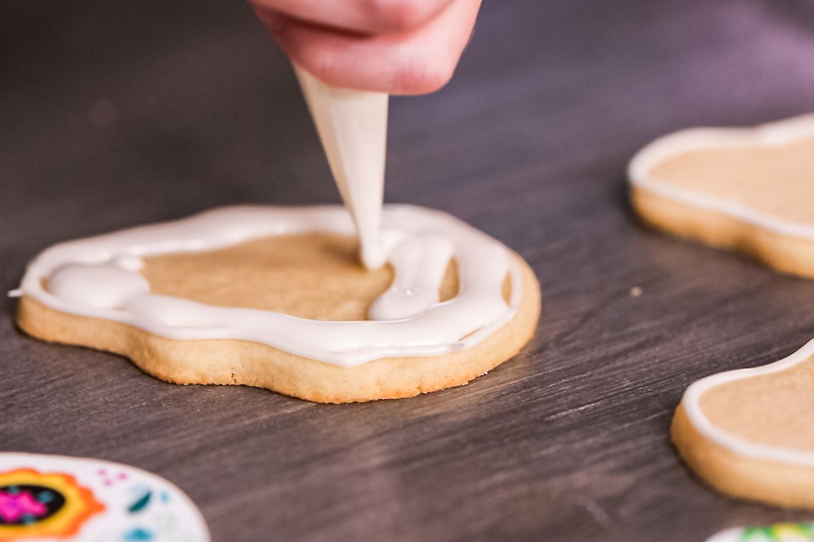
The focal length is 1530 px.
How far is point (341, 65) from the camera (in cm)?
25.7
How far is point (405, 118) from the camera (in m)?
0.37
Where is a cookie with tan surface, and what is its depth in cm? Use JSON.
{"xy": [289, 303], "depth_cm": 27.9}
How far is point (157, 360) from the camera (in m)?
0.27
